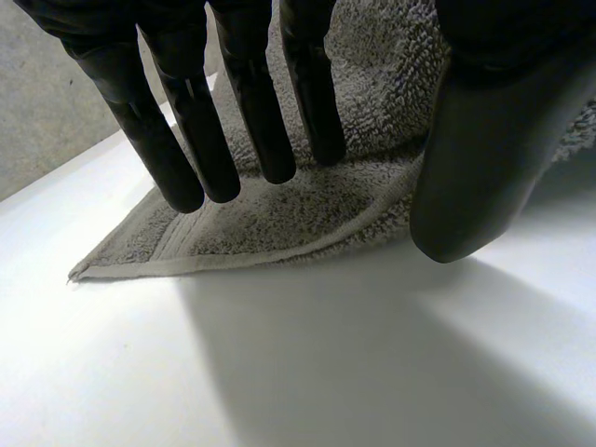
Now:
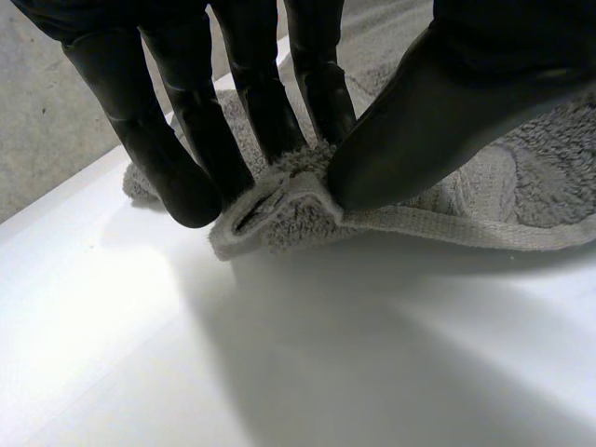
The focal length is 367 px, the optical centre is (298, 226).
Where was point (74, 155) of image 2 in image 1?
[97, 126]
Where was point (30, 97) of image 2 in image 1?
[59, 69]
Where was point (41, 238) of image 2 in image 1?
[65, 194]
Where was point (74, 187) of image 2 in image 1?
[96, 154]
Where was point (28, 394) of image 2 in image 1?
[53, 298]
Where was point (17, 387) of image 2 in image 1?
[45, 294]
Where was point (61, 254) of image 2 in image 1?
[82, 205]
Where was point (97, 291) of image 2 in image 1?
[111, 229]
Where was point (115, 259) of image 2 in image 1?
[128, 205]
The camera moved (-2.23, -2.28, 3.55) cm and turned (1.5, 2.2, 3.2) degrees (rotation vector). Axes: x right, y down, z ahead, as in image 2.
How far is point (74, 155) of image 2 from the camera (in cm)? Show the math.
Same point in image 1: (97, 126)
Lens distortion: small
Corrected for the turn = (97, 126) rotated by (-1.5, -2.2, -3.2) degrees = (75, 146)
Shift in y = 146 - 155 = -9 px, too small to triangulate
Depth ≈ 59.0 cm
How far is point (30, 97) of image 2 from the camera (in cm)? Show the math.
Same point in image 1: (59, 69)
Lens distortion: small
Corrected for the turn = (59, 69) rotated by (-1.5, -2.2, -3.2) degrees = (33, 90)
Shift in y = 90 - 97 = -7 px, too small to triangulate
Depth ≈ 53.8 cm
